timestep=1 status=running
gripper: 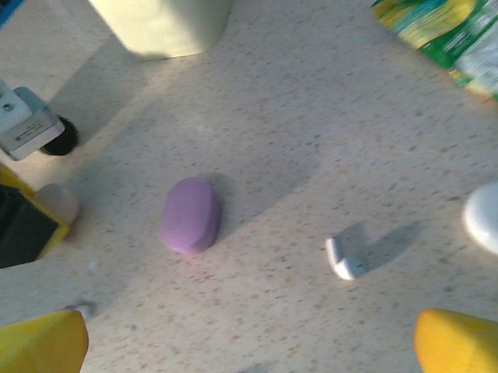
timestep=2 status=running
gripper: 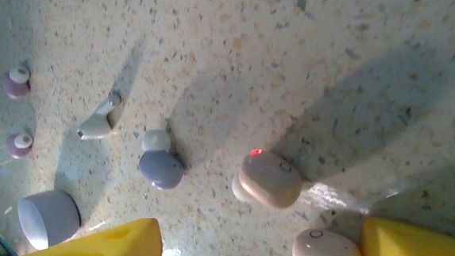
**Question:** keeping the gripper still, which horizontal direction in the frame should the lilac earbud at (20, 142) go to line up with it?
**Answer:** Right

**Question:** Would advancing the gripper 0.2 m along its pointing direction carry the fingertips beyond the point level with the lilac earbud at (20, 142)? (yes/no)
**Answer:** Yes

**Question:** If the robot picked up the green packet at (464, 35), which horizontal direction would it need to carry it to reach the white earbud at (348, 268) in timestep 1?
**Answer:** Left

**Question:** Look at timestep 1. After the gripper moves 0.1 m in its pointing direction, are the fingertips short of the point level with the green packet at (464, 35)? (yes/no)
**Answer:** Yes

